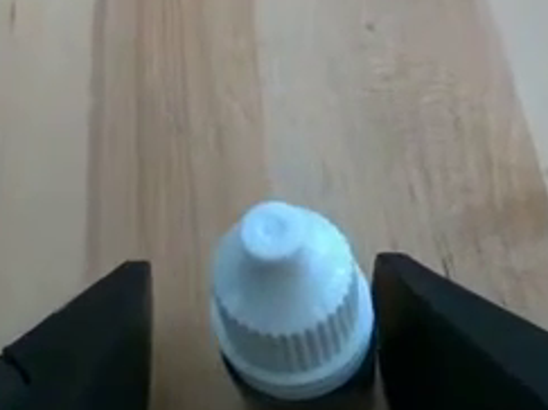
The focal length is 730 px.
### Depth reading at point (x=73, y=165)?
about 0.103 m

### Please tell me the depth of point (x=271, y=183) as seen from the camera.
about 0.099 m

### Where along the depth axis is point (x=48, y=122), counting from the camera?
about 0.107 m

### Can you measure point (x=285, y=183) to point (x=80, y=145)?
about 0.030 m

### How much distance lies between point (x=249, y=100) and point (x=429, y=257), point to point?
about 0.034 m

